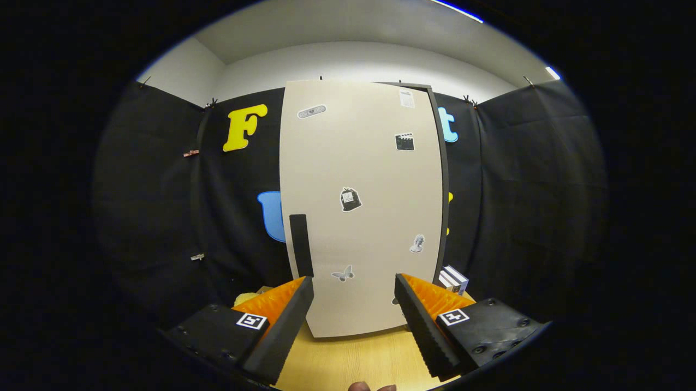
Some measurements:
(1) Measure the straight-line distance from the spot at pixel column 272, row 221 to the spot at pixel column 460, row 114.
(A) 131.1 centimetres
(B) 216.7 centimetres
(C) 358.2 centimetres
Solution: A
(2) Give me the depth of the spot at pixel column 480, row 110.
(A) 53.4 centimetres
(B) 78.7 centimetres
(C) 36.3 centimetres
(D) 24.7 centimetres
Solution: B
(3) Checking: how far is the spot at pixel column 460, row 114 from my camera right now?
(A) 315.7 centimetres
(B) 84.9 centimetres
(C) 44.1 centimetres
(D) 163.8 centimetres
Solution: B
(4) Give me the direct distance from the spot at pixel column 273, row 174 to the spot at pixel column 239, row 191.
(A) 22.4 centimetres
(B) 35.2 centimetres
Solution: A
